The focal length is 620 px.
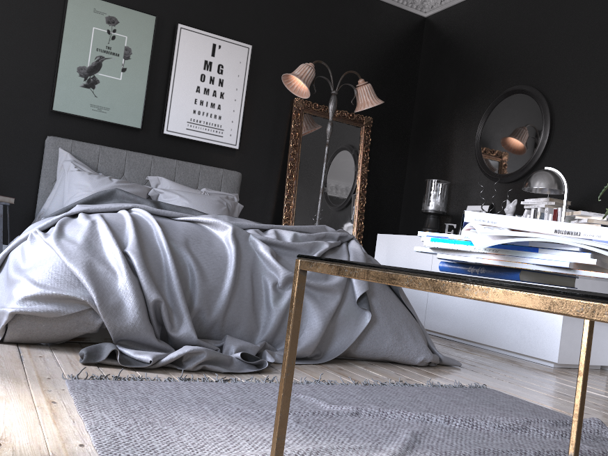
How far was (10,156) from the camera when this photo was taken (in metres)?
5.30

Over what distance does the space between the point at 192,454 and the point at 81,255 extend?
1551mm

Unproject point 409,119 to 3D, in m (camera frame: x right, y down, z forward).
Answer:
(1.23, -1.27, 7.22)

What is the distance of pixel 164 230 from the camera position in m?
3.26

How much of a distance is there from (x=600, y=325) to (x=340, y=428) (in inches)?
124

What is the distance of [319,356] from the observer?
3.37 metres

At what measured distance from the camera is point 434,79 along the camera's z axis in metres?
6.98

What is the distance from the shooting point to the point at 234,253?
330 centimetres

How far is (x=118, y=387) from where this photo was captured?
2226 mm

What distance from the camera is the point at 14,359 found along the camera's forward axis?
8.17ft

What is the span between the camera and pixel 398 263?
19.7ft

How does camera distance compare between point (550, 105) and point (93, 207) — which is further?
point (550, 105)

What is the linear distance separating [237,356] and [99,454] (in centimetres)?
132

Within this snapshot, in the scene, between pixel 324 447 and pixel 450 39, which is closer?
pixel 324 447

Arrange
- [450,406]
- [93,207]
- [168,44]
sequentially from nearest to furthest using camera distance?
[450,406] → [93,207] → [168,44]

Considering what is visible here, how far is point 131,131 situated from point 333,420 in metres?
4.29

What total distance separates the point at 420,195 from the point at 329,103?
1.66 m

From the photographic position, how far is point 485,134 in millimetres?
6091

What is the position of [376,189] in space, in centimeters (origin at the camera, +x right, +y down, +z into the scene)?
(83, -44, 703)

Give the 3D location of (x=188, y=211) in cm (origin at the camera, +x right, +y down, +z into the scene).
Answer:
(-70, -10, 377)

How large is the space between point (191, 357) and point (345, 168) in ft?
14.2

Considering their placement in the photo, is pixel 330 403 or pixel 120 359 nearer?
pixel 330 403

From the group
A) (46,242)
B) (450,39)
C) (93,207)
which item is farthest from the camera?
(450,39)
